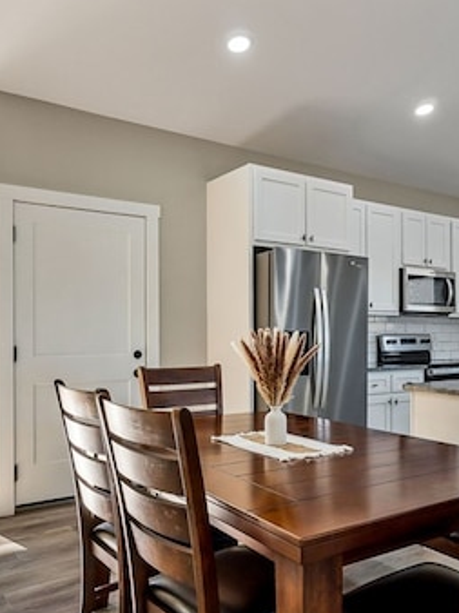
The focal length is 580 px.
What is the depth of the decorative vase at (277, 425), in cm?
197.7
